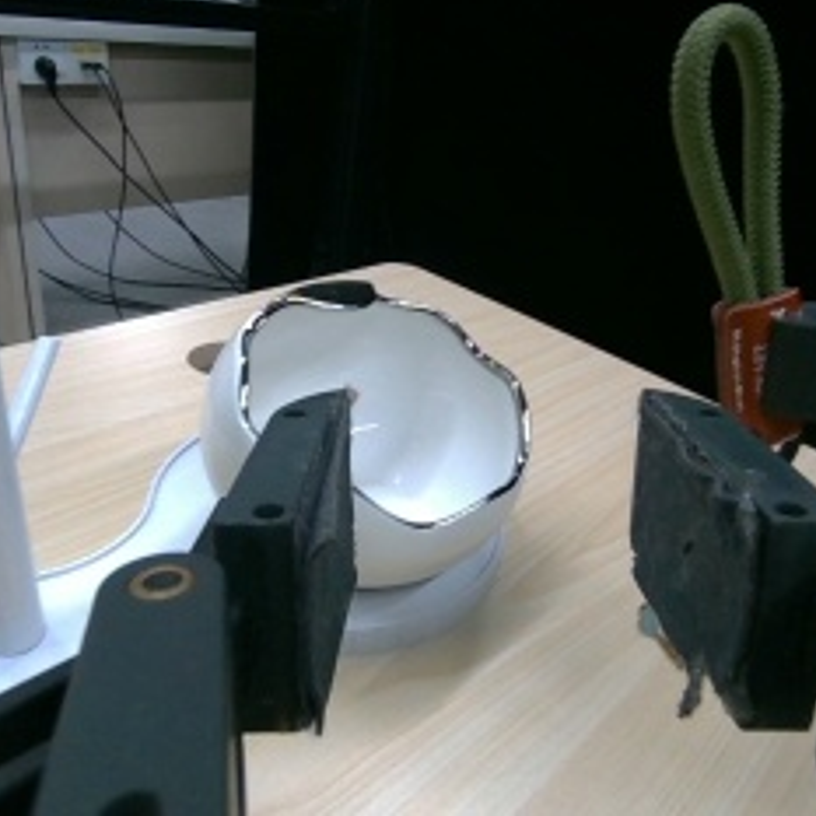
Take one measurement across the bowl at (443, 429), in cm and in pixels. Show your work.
Real size ≈ 12.6 cm
Edges: (234, 337), (504, 520)
Apparent size = sqrt((504 - 234)^2 + (520 - 337)^2) = 326 px
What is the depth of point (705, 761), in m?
0.283
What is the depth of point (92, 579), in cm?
30.0
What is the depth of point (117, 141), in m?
1.623
